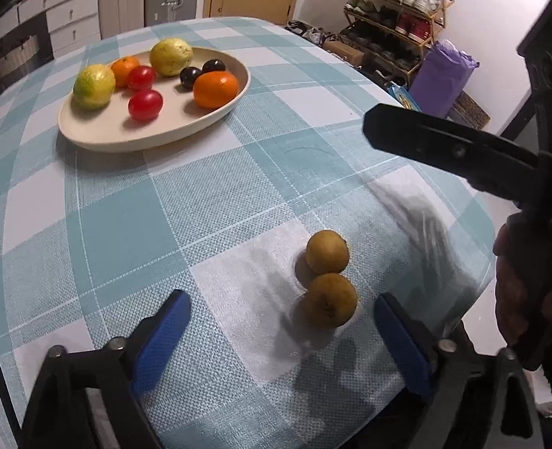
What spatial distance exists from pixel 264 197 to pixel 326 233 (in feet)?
0.175

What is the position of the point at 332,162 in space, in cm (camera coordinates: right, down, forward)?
(4.7, -5.2, 19.8)

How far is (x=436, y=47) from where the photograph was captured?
878mm

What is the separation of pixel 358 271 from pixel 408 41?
63.44 inches

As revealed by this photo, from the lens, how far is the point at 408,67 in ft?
3.754

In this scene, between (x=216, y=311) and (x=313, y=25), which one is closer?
(x=216, y=311)

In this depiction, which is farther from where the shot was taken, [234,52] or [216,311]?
[234,52]

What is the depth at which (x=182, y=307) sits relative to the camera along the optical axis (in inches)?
4.02

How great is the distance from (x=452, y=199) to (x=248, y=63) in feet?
0.998

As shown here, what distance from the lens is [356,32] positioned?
1.305 metres

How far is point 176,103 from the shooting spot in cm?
20.3

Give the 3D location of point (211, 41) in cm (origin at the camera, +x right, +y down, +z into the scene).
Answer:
(-11.1, -30.7, 31.9)

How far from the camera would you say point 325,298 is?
0.373ft

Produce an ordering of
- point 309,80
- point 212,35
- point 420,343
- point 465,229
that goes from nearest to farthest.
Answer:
point 420,343
point 465,229
point 309,80
point 212,35

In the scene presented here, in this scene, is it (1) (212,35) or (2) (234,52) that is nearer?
(2) (234,52)

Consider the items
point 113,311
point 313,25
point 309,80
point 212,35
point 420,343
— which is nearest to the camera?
point 420,343

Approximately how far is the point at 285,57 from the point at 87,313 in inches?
15.39

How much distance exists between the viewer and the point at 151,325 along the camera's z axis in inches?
3.11

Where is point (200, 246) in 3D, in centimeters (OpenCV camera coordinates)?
(-4.5, 1.3, 14.0)

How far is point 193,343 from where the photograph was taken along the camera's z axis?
0.365ft

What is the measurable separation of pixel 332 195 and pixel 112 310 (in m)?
0.166

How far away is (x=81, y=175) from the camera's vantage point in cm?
14.9
